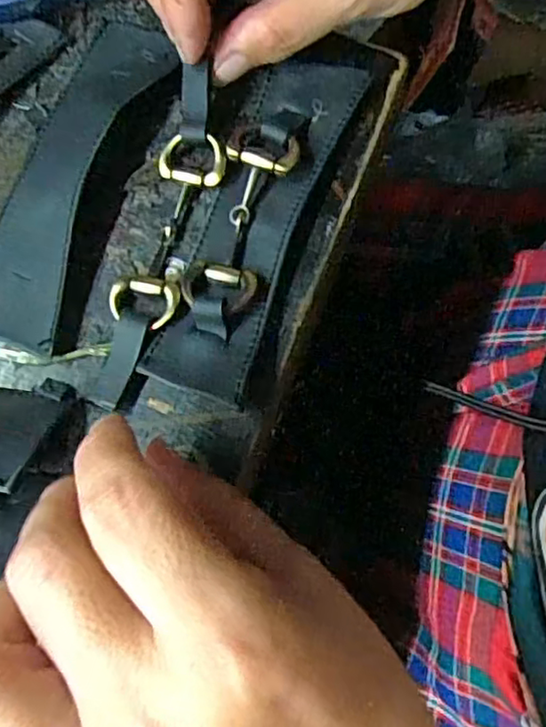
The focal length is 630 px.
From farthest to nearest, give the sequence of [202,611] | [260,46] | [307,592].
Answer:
[260,46], [307,592], [202,611]

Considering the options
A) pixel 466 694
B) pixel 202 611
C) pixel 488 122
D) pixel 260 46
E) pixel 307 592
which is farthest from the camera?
pixel 488 122

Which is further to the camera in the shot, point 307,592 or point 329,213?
point 329,213

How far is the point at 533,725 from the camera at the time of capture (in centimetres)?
26.7

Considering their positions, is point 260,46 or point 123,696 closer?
point 123,696

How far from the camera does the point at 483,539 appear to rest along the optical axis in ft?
0.96

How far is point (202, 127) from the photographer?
221 millimetres

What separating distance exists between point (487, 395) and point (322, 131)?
0.15 meters

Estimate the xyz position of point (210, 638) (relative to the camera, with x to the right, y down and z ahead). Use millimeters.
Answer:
(-13, 55, 129)

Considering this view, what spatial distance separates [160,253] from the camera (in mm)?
223

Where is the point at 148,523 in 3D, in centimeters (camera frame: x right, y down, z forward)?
(-2.7, 3.4, 13.6)

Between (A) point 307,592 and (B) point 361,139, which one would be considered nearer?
(A) point 307,592

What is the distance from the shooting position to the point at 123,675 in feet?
0.43

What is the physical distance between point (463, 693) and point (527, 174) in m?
0.68

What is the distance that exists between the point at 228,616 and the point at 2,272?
15.0 centimetres

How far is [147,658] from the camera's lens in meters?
0.13

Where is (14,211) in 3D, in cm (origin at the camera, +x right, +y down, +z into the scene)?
(-9.4, -5.5, 22.3)

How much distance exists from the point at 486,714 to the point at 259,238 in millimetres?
237

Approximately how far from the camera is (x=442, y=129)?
85.4cm

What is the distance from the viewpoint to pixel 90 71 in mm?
234

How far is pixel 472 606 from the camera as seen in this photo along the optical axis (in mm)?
294

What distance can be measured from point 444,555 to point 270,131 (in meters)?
0.21

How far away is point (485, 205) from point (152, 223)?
27.95 inches
